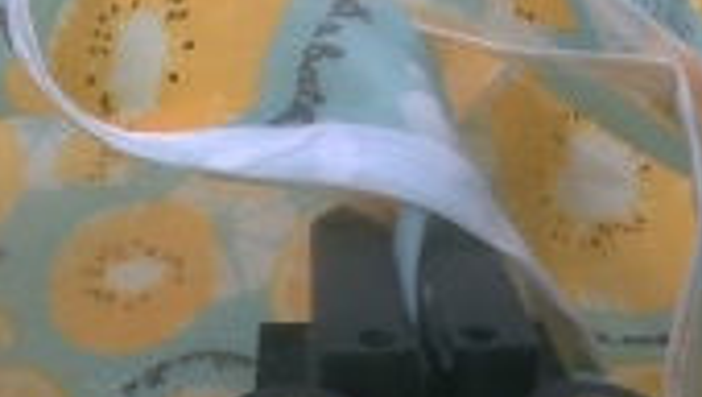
pixel (361,275) vs pixel (390,130), which is further away
pixel (390,130)

How far from the camera would you say pixel (464,175) is in cm? Roughly is fine. Leave out the unit.
11

Find the distance between pixel (204,266) and the camera. I need it in cm. Roughly is fine. Leave out the unit.
23

camera to pixel (150,275) distance pls
I need it in cm. Roughly is fine. Leave out the unit.
23

how far away is pixel (179,287) from the camera in this shot
I need it in cm. Roughly is fine. Leave out the unit.
23

